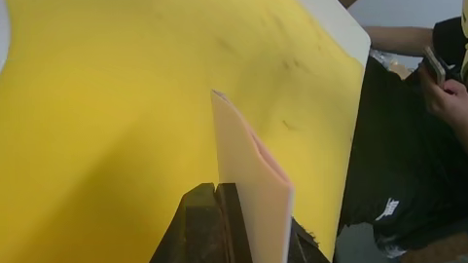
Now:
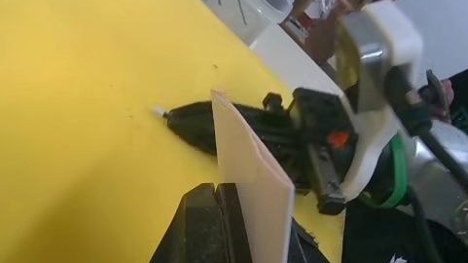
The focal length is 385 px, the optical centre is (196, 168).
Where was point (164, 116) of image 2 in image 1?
moved
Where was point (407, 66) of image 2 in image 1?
moved
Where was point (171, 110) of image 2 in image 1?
moved
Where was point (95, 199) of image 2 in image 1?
[120, 68]
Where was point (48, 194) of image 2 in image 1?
[77, 56]
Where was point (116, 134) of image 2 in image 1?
[138, 19]
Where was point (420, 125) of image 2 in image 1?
moved
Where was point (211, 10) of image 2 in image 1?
out of view
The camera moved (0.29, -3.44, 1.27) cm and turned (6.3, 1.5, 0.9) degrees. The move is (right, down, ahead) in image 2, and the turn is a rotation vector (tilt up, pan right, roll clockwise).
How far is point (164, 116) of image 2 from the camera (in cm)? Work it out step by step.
Same point in image 1: it moved, so can't triangulate
Estimated depth ≈ 20.2 cm
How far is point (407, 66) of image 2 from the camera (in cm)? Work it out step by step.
Same point in image 1: it moved, so can't triangulate
Estimated depth ≈ 16.2 cm
